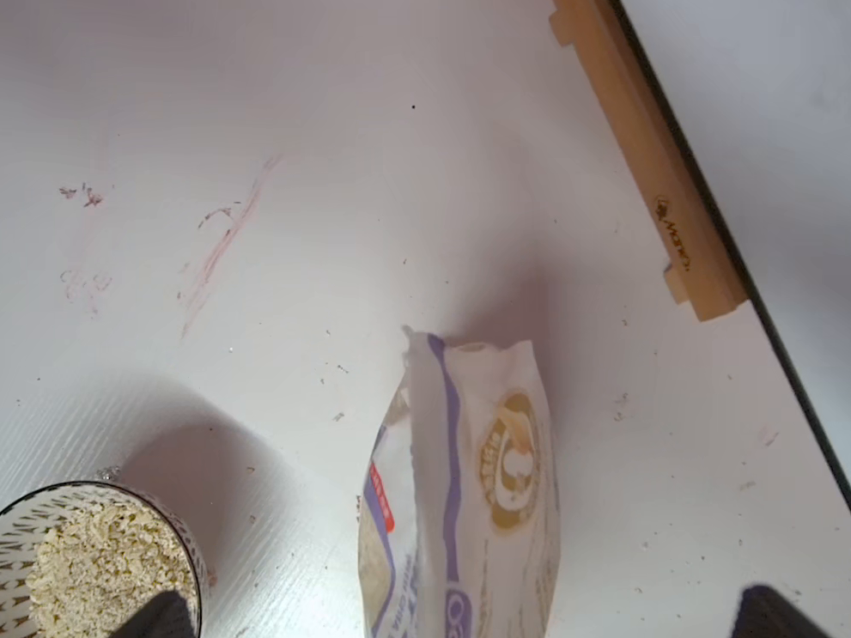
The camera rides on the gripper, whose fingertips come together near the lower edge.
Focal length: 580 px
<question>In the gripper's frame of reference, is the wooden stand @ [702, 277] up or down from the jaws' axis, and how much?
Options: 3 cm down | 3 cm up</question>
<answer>3 cm down</answer>
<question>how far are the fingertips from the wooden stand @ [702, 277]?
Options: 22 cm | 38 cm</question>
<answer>22 cm</answer>
